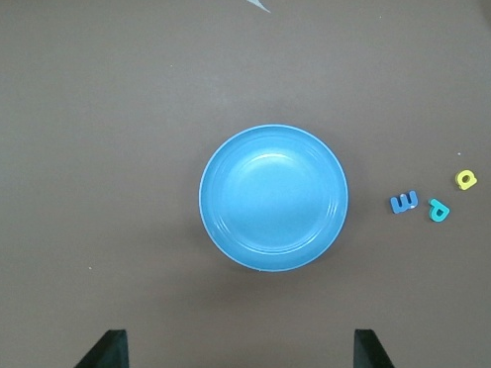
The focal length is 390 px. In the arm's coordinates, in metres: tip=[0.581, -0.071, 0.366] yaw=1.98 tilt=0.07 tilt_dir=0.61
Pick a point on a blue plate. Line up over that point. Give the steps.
Blue plate: pixel (273, 188)
Where the gripper would land: (255, 197)
Gap right in the picture ≈ 0.025 m
Gap up in the picture ≈ 0.012 m
Picture right, in the arm's axes = (cos(yaw), sin(yaw)) = (cos(1.98), sin(1.98)) = (-0.398, 0.917)
Picture up, in the arm's axes = (-sin(yaw), cos(yaw)) = (-0.917, -0.398)
Move = gap right × picture right + gap up × picture up = 0.025 × (-0.398, 0.917) + 0.012 × (-0.917, -0.398) = (-0.021, 0.018) m
Target = tip + move = (0.581, -0.071) + (-0.021, 0.018) = (0.560, -0.053) m
Length of the move = √((-0.021)² + 0.018²) = 0.028 m
Lined up already (within 0.02 m)? 0.028 ≥ 0.02, so no
